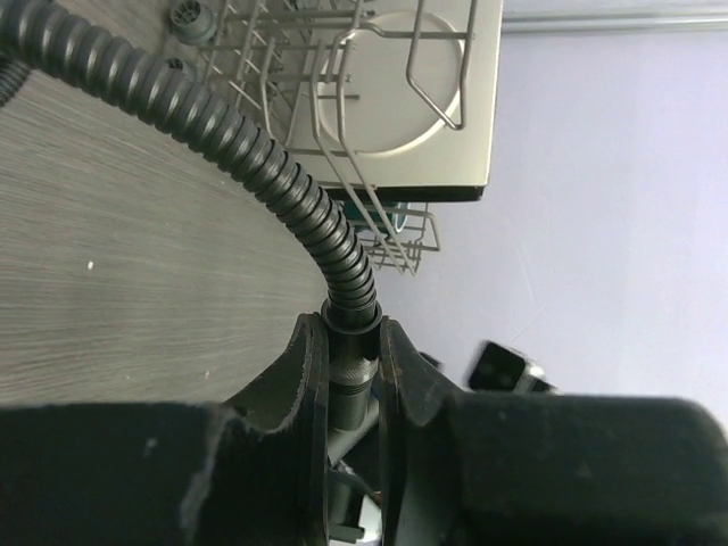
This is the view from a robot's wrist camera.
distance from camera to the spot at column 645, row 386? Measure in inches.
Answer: Approx. 27.8 in.
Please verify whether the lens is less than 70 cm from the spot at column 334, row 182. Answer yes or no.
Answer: Yes.
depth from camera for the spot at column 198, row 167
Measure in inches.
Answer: Approx. 15.8 in.
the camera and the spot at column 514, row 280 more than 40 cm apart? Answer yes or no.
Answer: Yes.
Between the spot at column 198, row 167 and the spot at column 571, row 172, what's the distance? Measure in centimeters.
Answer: Approx. 62.1 cm.
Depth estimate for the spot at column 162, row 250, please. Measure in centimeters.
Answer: Approx. 36.8 cm.
